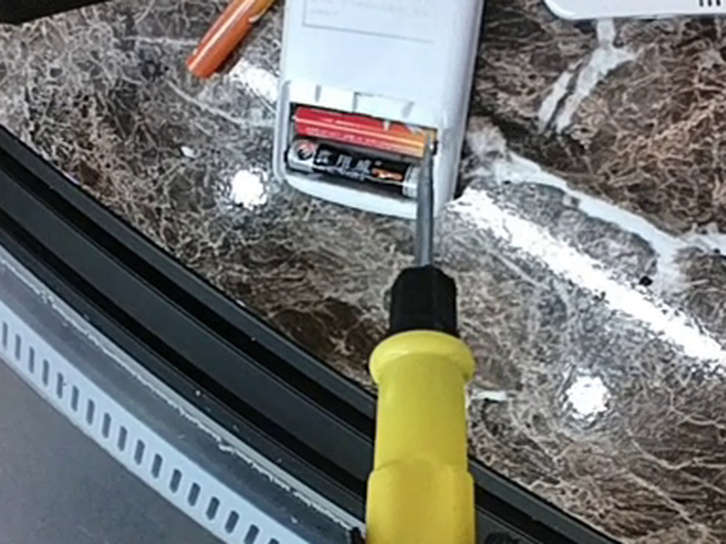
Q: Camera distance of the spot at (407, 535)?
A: Seen from the camera, the spot at (407, 535) lies at a depth of 8.6 centimeters.
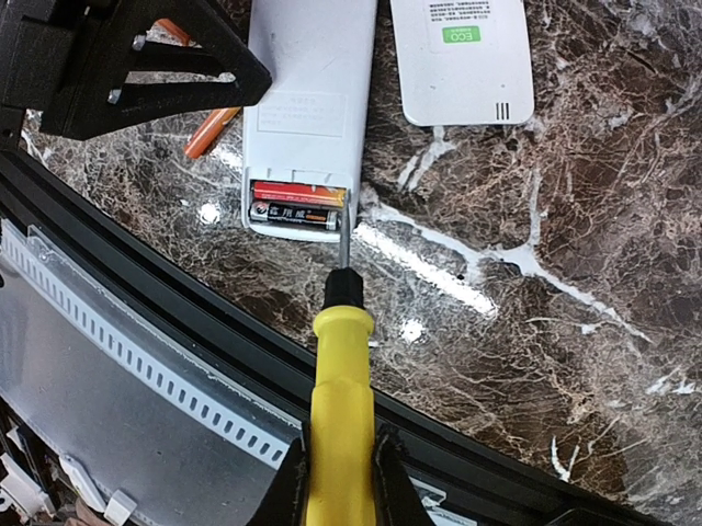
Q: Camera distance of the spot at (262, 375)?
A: Seen from the camera, the spot at (262, 375) lies at a depth of 24.0 centimeters.
